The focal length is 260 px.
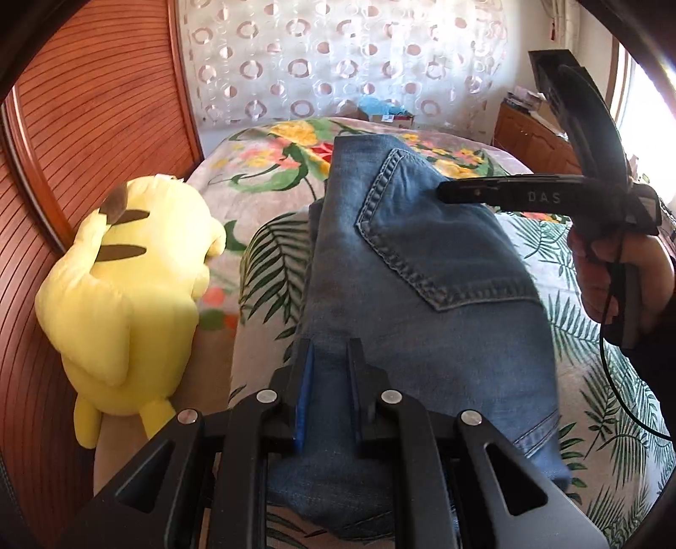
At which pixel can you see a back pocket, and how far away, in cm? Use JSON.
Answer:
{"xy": [439, 249], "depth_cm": 13.6}

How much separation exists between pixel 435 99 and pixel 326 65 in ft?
2.579

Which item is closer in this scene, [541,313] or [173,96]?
[541,313]

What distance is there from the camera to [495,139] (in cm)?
156.0

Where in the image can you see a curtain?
(338,55)

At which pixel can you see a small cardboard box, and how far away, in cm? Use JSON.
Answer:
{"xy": [392, 119], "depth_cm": 138.7}

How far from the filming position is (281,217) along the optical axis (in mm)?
228

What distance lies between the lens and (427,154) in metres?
0.904

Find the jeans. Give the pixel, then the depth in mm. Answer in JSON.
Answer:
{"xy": [413, 296], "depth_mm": 123}

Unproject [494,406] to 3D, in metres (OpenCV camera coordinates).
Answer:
(0.067, 0.050, 0.083)

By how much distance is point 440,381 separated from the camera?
0.094m

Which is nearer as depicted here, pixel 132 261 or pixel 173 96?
pixel 132 261

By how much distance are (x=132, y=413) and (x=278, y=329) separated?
0.280 metres

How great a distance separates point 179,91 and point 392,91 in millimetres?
1380

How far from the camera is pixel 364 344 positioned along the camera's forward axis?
11.1 centimetres

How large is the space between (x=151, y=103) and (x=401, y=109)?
152.5 cm

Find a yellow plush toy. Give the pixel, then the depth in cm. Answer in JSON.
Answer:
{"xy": [127, 287], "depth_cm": 24.8}

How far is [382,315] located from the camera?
0.390ft

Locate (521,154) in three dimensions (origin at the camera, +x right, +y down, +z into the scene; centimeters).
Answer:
(135.9, -92.3, 132.8)

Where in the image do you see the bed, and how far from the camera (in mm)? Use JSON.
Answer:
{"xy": [262, 178], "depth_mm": 649}

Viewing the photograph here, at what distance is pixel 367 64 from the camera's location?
49.28 inches

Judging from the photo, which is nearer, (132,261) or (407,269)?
(407,269)

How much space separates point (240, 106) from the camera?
55.88 inches
